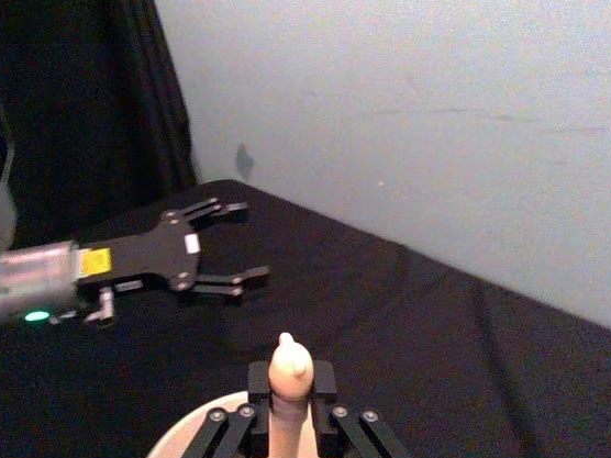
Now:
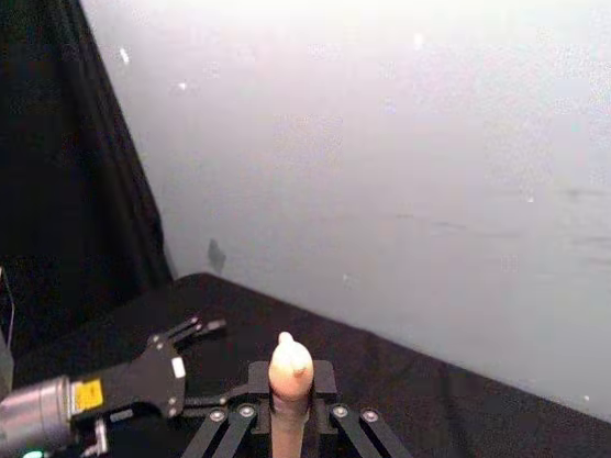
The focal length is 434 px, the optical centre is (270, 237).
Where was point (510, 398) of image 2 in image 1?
[553, 318]
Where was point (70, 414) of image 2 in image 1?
[76, 278]
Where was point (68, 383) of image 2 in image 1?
[75, 248]
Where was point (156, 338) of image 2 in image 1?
[171, 214]
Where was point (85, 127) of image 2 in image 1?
[112, 11]
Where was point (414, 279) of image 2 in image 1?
[461, 185]
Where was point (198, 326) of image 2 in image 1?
[217, 206]
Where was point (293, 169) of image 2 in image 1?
[337, 56]
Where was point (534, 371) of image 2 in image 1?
[586, 293]
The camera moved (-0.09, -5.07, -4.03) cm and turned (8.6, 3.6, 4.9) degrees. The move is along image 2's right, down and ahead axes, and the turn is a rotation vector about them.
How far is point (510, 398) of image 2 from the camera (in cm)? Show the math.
Match in image 1: (553, 318)
Lens distortion: small
Without the rotation = (553, 318) rotated by (-8.6, -3.6, -4.9) degrees = (533, 359)
Shift in y = 359 − 398 = -39 px
Pixels from centre = 359 − 237 = 122 px
Depth = (focal length × move down − pixels from centre × move ahead) / shift = (434 × (-5.07) − 122 × (-4.03)) / (-39) = (-2200.38 − (-491.66)) / (-39) = -1708.72 / (-39) = 43.8 cm
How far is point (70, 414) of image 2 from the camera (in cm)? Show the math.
Match in image 1: (76, 278)
Lens distortion: small
Without the rotation = (76, 278) rotated by (-8.6, -3.6, -4.9) degrees = (43, 366)
Shift in y = 366 − 414 = -48 px
Pixels from centre = 366 − 237 = 129 px
Depth = (focal length × move down − pixels from centre × move ahead) / shift = (434 × (-5.07) − 129 × (-4.03)) / (-48) = (-2200.38 − (-519.87)) / (-48) = -1680.51 / (-48) = 35.0 cm
